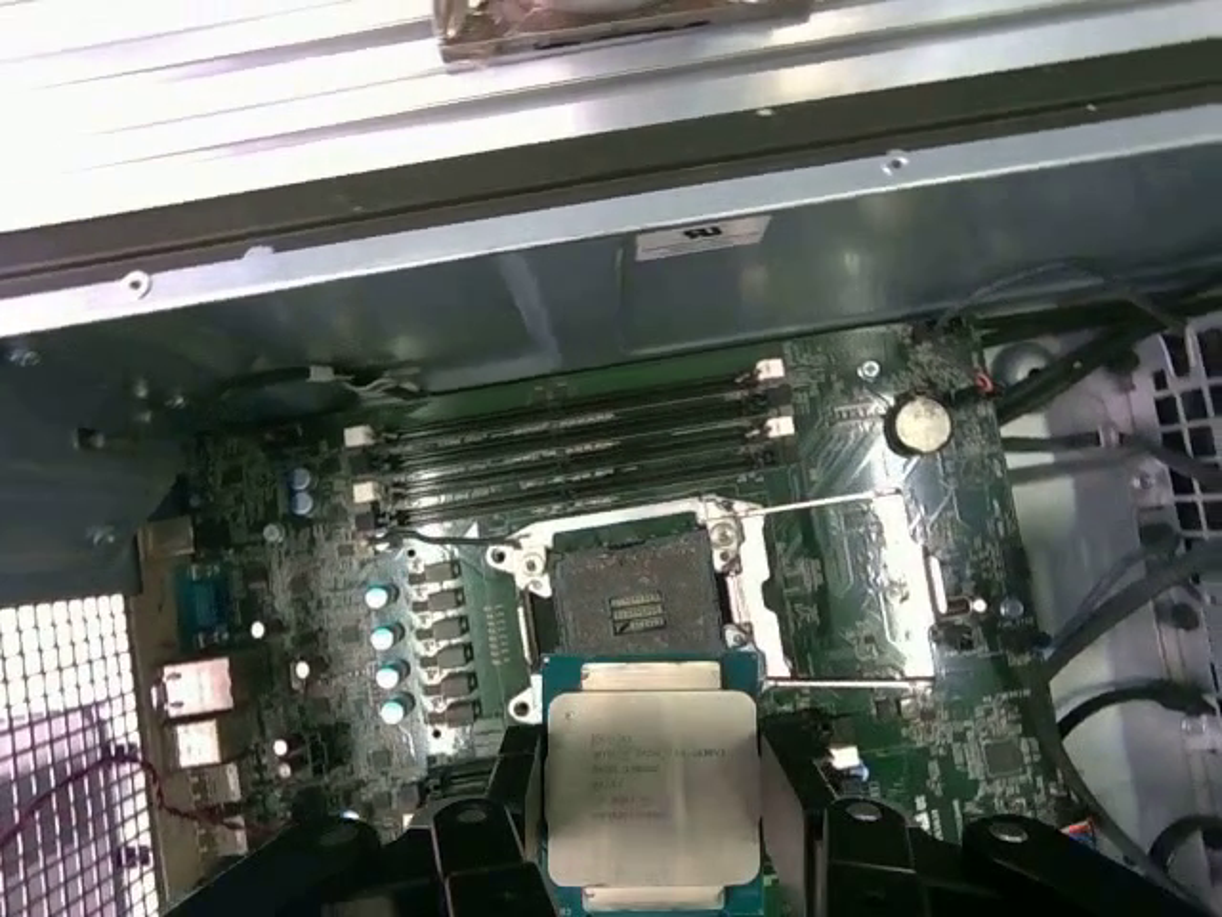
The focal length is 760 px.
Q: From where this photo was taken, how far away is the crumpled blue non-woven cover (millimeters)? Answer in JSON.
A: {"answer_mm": null}
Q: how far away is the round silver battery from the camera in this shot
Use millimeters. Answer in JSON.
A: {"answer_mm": 274}
